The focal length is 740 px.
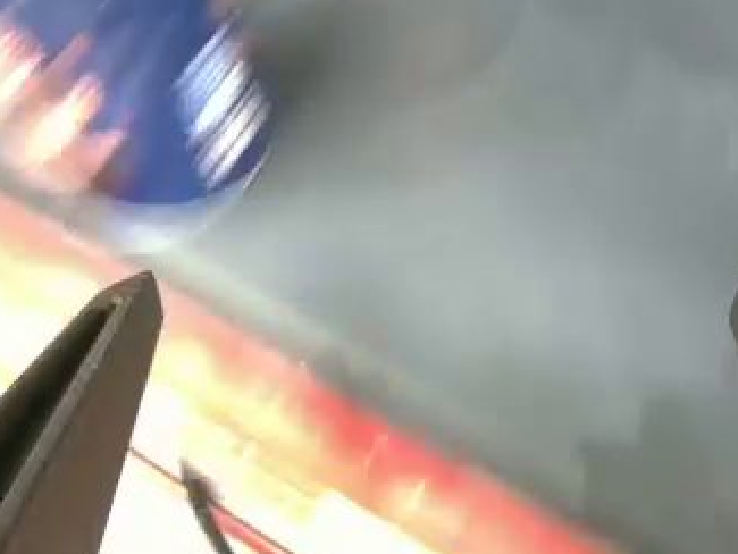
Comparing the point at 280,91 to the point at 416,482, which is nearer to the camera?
the point at 416,482

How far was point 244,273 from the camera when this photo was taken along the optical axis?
0.195m

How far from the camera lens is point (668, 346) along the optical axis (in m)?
0.183

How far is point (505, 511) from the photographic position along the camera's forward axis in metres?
0.171

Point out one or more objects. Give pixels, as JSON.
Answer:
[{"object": "blue can", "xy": [116, 76]}]

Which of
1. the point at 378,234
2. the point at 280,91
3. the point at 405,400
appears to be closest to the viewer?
the point at 405,400

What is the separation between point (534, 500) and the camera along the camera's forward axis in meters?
0.169

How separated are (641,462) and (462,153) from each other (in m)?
0.097

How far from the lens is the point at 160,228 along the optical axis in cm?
20.5

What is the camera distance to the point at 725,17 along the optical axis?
237mm

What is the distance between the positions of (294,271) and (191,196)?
1.32 inches

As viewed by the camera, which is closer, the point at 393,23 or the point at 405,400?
the point at 405,400

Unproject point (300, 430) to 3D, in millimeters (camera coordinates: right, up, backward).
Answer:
(-18, -40, -189)

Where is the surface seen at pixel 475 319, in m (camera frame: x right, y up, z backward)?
(0.026, -0.011, -0.188)

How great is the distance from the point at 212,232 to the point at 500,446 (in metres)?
0.095

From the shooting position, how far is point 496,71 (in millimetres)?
228

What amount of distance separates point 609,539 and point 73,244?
0.523 feet

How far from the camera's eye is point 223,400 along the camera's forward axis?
19.8cm
